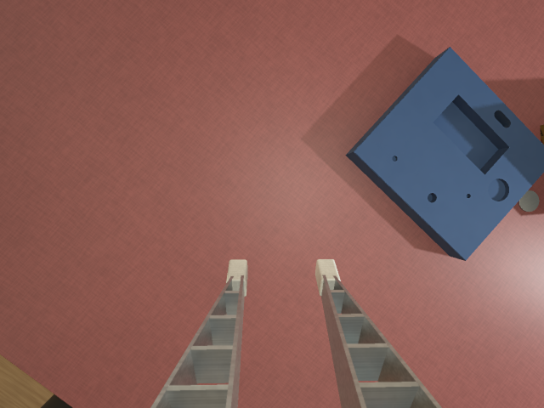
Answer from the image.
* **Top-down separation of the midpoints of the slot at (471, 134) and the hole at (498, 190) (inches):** 2
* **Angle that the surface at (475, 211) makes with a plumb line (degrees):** 90
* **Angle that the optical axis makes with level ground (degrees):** 85
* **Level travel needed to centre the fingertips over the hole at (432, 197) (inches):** 6
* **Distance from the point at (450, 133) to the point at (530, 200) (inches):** 4
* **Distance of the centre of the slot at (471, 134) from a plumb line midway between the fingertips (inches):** 8
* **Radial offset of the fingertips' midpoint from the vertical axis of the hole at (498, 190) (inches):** 9
